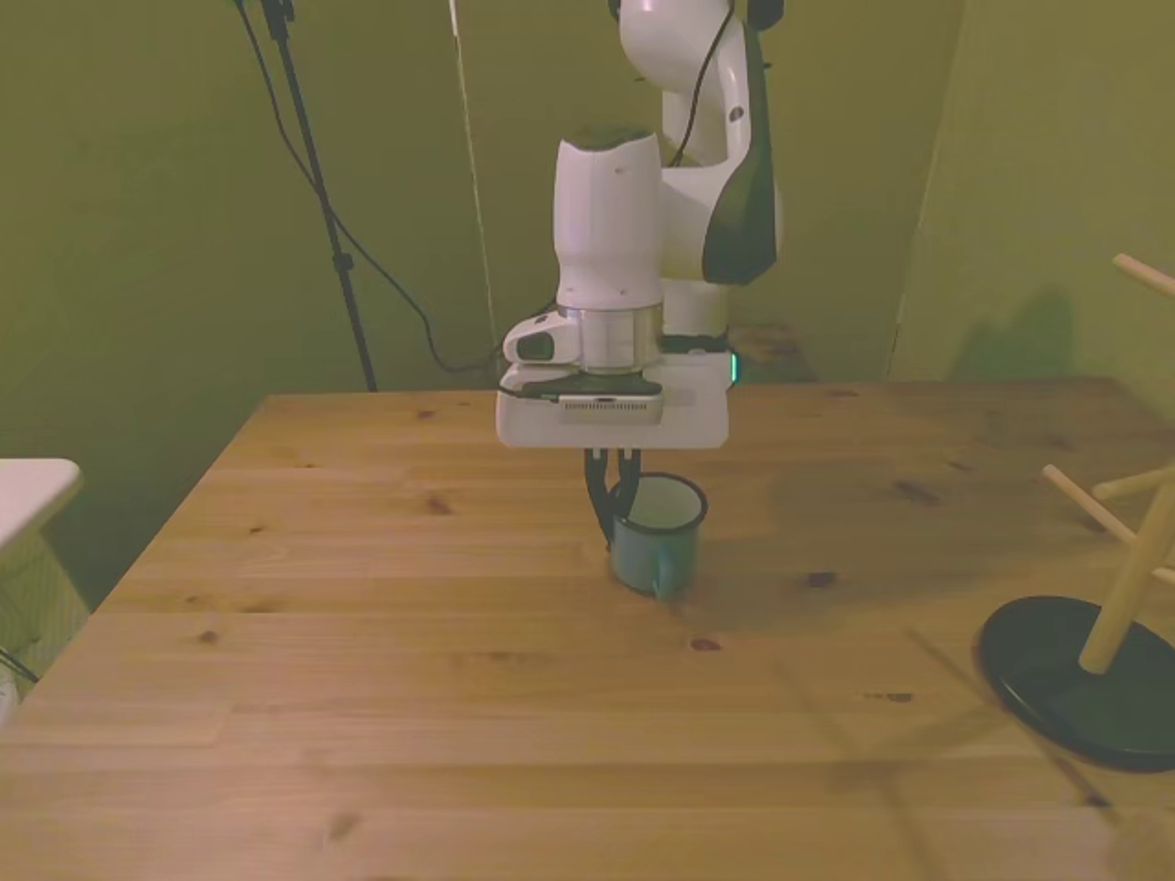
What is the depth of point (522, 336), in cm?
58.1
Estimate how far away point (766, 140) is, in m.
0.610
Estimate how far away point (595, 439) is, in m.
0.618
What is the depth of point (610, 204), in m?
0.521
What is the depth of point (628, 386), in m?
0.600
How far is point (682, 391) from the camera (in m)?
0.597
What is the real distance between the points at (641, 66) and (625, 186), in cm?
26.4
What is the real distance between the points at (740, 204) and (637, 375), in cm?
15.8
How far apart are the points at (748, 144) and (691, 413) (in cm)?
23.4
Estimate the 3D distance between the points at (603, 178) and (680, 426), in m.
0.209
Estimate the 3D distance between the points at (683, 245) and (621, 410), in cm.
14.6
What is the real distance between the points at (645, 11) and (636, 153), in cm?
23.6
